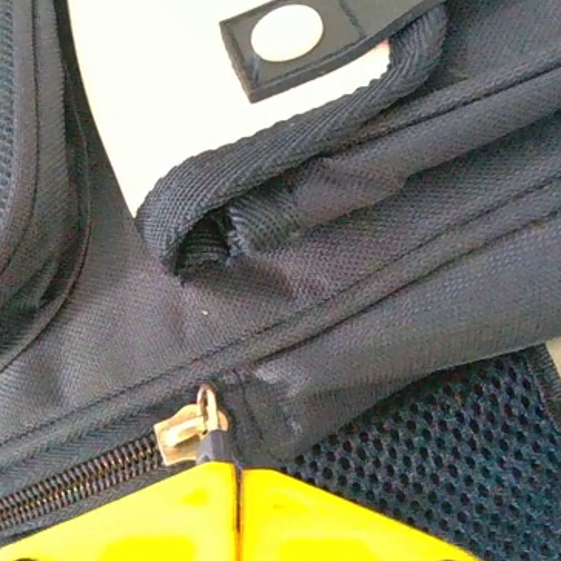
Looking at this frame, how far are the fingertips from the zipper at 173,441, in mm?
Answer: around 27 millimetres
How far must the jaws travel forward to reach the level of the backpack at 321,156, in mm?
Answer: around 38 millimetres
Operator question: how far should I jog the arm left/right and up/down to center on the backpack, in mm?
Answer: 14 millimetres right, then 44 millimetres up
